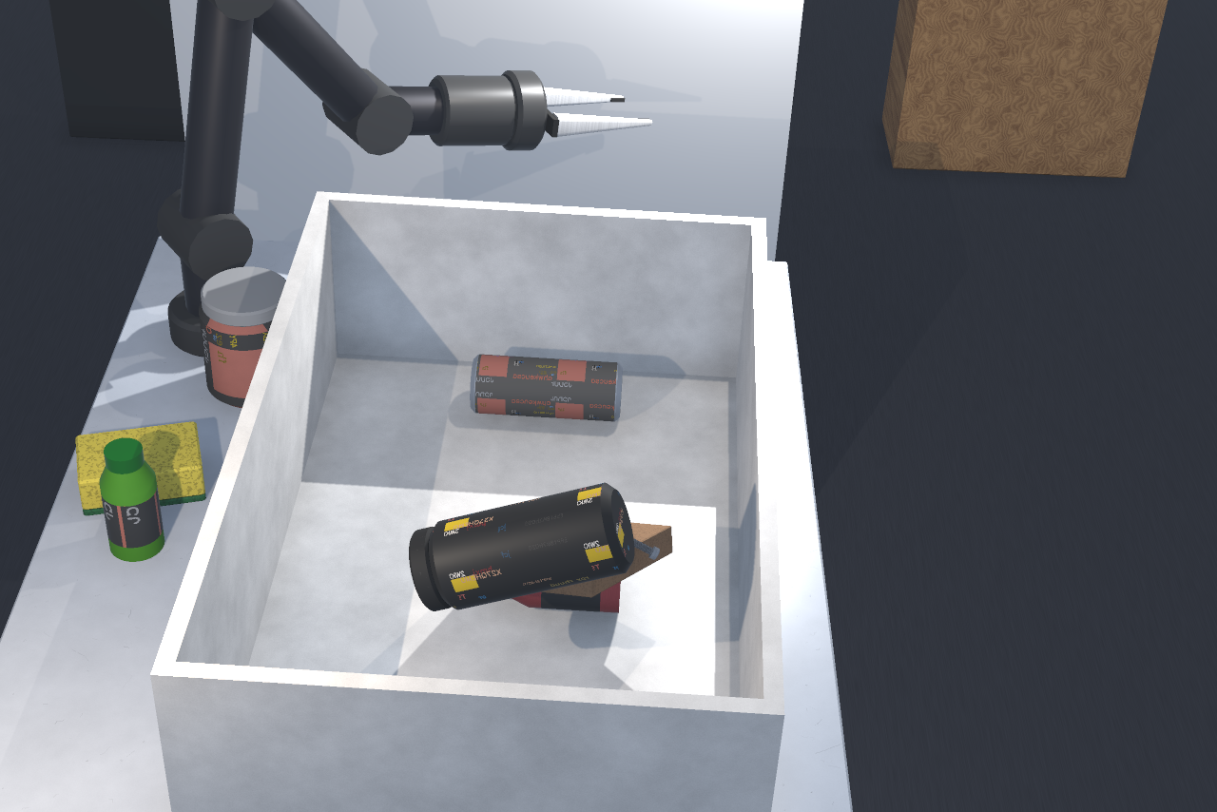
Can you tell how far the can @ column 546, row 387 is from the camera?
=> 5.3 ft
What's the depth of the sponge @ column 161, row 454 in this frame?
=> 5.1 ft
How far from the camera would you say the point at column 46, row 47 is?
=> 12.2 ft
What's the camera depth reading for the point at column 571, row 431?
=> 5.4 ft
